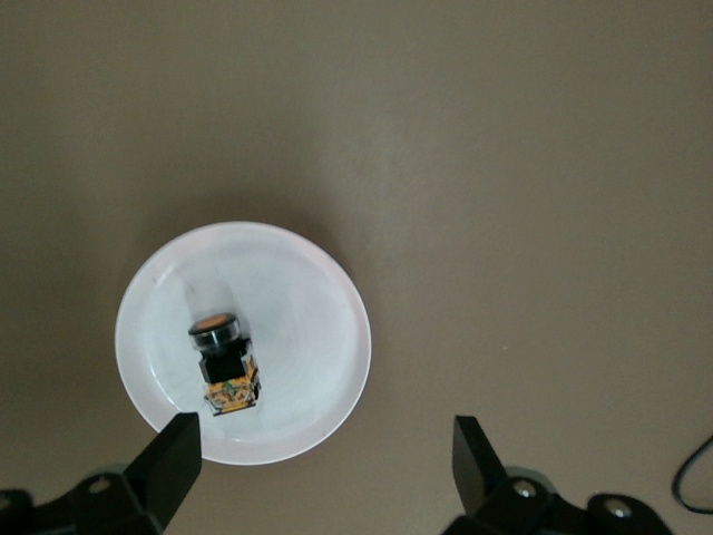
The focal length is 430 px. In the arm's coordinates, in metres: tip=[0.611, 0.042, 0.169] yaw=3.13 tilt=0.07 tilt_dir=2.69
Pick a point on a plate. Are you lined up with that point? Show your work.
Plate: at (306, 323)
Going straight down, the gripper lands at: (329, 318)
Error right in the picture ≈ -0.017 m
Error up in the picture ≈ -0.003 m
Picture right, in the arm's axes = (cos(yaw), sin(yaw)) = (cos(3.13), sin(3.13)) = (-1.000, 0.012)
Picture up, in the arm's axes = (-sin(yaw), cos(yaw)) = (-0.012, -1.000)
Move = error right * picture right + error up * picture up = -0.017 * (-1.000, 0.012) + (-0.003) * (-0.012, -1.000) = (0.017, 0.003) m
New position = tip + move = (0.611, 0.042) + (0.017, 0.003) = (0.628, 0.045) m
Length of the move = sqrt(0.017^2 + 0.003^2) = 0.017 m
Lined up (within 0.02 m)? 0.017 < 0.02, so yes
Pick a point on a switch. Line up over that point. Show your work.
Switch: at (223, 362)
Going straight down, the gripper lands at: (329, 318)
Error right in the picture ≈ -0.074 m
Error up in the picture ≈ -0.022 m
Picture right, in the arm's axes = (cos(yaw), sin(yaw)) = (cos(3.13), sin(3.13)) = (-1.000, 0.012)
Picture up, in the arm's axes = (-sin(yaw), cos(yaw)) = (-0.012, -1.000)
Move = error right * picture right + error up * picture up = -0.074 * (-1.000, 0.012) + (-0.022) * (-0.012, -1.000) = (0.074, 0.021) m
New position = tip + move = (0.611, 0.042) + (0.074, 0.021) = (0.685, 0.063) m
Length of the move = sqrt(0.074^2 + 0.021^2) = 0.077 m
Lined up before moving (within 0.02 m)? 0.077 >= 0.02, so no
